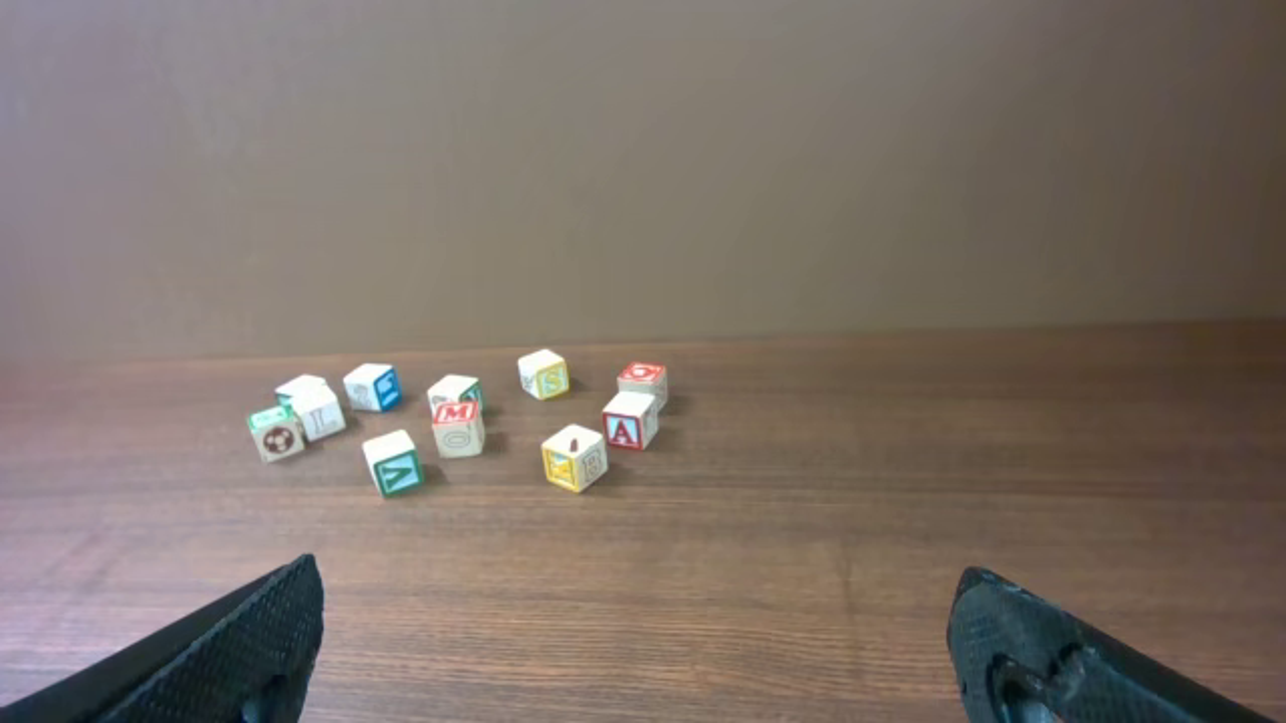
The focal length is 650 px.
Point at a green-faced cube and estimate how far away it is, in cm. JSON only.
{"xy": [390, 450], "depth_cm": 43.3}
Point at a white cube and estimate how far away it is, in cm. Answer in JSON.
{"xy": [457, 418], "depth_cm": 46.6}
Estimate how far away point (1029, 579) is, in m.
0.328
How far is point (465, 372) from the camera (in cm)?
60.6
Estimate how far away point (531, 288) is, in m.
0.628
